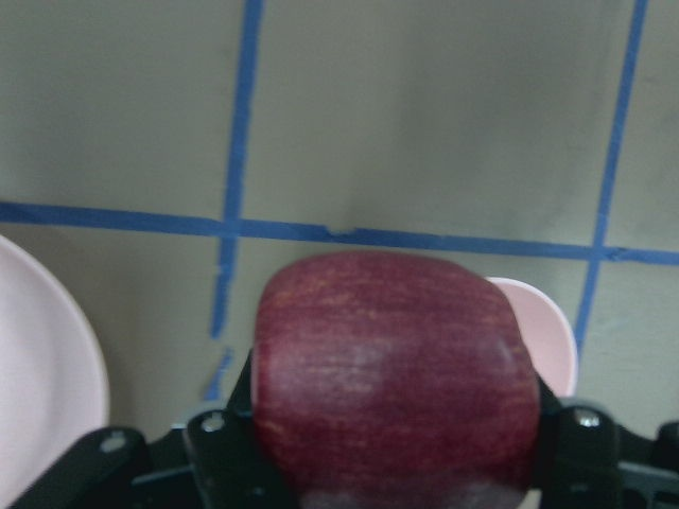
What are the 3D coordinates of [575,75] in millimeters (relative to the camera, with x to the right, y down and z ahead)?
(143, -112, 312)

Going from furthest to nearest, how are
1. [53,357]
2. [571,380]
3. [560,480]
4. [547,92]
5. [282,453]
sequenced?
[547,92] > [571,380] > [53,357] > [282,453] > [560,480]

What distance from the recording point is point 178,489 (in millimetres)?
97

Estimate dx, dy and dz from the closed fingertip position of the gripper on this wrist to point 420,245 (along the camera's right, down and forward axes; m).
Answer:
(0.033, -0.043, 0.143)

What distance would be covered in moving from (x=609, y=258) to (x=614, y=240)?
13 mm

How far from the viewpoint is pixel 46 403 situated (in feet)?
0.829

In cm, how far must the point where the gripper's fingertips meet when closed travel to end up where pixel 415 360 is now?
4.5

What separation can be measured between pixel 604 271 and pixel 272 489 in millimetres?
326

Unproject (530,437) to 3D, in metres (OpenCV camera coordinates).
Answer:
(0.043, 0.044, 0.117)

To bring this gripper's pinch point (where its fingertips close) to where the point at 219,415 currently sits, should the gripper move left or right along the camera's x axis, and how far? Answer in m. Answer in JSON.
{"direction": "left", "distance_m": 0.040}

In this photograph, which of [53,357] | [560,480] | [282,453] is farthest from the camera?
[53,357]

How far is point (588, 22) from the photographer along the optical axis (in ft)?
1.013

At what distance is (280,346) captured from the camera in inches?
4.89

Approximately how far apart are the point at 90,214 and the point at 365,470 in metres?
0.205

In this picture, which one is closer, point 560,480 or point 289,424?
point 560,480

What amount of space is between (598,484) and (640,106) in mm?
322

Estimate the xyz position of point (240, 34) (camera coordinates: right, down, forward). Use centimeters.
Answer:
(-5.6, -11.3, 25.5)

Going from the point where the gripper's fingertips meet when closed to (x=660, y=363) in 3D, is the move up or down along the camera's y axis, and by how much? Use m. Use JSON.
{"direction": "down", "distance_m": 0.045}

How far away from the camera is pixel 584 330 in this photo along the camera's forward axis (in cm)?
34.7

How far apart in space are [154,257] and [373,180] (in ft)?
0.419

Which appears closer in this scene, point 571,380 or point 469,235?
point 571,380

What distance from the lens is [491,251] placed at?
1.038 feet

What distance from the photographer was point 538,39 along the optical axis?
0.301 metres

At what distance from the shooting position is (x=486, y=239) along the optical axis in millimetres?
314

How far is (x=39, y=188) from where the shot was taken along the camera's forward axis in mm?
242

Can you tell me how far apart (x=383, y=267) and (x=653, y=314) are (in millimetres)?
313

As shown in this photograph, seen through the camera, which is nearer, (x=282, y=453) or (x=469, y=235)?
(x=282, y=453)
